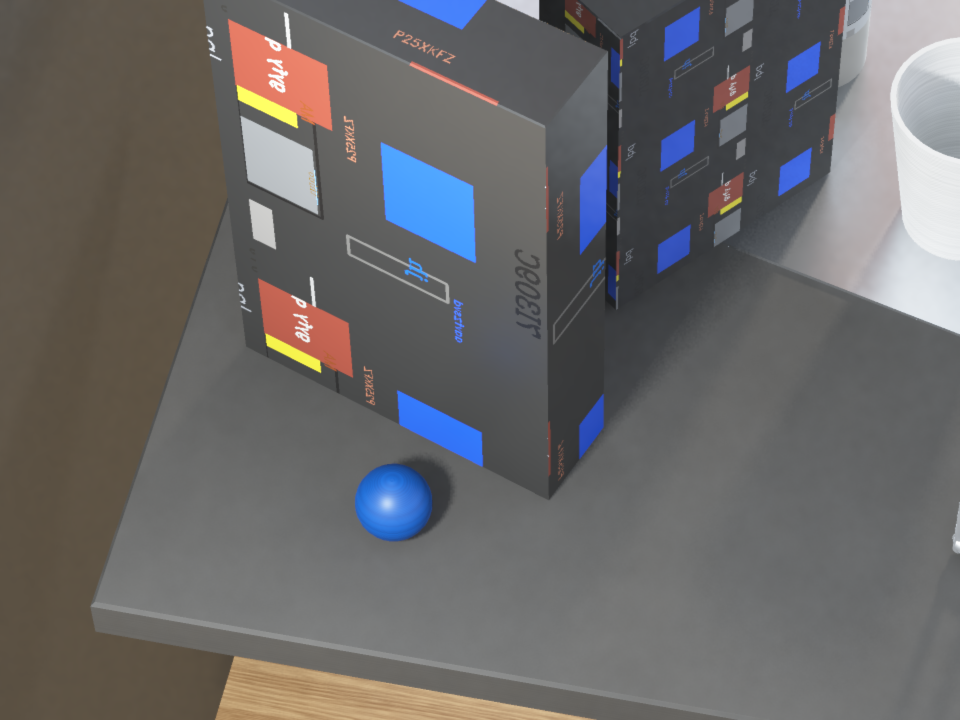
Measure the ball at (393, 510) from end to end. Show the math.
Physical span: about 3.9 cm
Edges: (393, 464), (393, 540)
Apparent span = 540 - 464 = 76 px
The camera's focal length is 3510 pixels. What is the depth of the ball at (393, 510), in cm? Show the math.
Distance from the camera = focal length * physical span / apparent span = 3510 * 3.9 / 76 = 180.1 cm
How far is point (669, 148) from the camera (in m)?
1.819
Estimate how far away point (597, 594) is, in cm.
178.9
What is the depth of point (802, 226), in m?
1.927
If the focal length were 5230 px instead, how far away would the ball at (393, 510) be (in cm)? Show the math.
Distance from the camera = focal length * physical span / apparent span = 5230 * 3.9 / 76 = 268.4 cm
